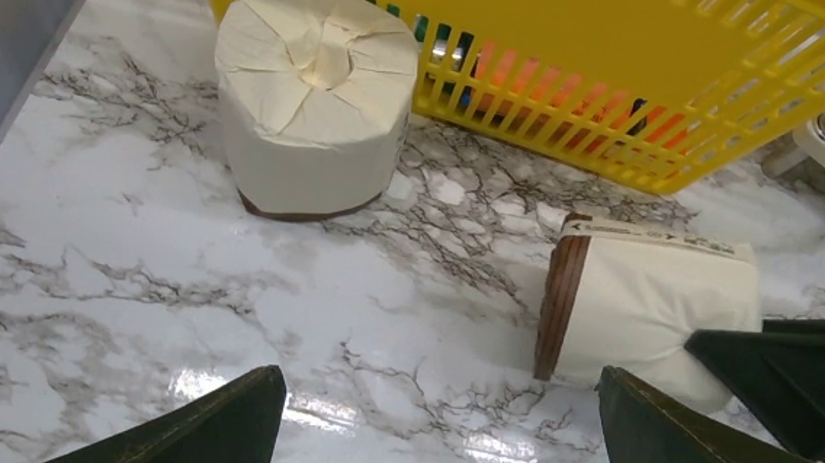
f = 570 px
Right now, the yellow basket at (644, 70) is 28.4 centimeters from the gripper tips.
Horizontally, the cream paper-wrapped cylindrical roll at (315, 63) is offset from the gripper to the left.
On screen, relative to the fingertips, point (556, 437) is lower.
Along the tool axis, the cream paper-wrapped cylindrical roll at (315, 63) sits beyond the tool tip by 23.6 centimeters.
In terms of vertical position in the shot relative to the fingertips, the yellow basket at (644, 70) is further up.
